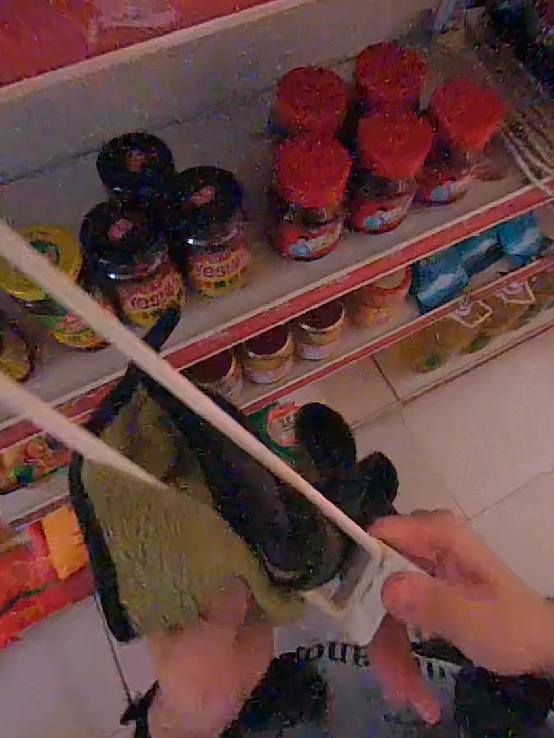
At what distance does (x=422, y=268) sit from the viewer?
838 mm

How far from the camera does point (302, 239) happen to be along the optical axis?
0.488m

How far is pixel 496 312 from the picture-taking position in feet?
4.227

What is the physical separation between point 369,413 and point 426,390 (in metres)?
0.193

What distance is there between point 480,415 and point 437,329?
1.181ft

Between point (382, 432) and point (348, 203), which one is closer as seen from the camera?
point (348, 203)

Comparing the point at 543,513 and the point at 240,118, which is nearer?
the point at 240,118

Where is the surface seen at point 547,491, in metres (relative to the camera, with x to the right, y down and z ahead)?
(0.885, 0.401, 1.458)

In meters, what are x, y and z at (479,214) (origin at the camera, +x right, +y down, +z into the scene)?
(0.242, -0.185, 0.534)

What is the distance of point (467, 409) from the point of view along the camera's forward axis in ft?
4.746

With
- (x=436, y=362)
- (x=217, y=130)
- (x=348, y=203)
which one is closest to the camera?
(x=217, y=130)

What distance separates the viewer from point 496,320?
4.288 feet

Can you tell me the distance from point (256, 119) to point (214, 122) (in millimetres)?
44

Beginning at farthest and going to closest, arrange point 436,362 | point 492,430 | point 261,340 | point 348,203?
point 492,430, point 436,362, point 261,340, point 348,203

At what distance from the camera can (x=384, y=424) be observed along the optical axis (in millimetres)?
1428

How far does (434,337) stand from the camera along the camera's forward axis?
133.7cm

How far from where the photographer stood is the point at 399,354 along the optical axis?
4.526 ft

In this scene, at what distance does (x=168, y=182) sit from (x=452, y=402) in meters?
1.236

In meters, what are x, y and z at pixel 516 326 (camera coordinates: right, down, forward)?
(0.740, -0.133, 1.379)

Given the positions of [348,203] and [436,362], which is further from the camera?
[436,362]

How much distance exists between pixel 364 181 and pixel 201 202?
173 mm

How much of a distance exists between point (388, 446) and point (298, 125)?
115.3 centimetres

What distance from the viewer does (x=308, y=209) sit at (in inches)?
18.75
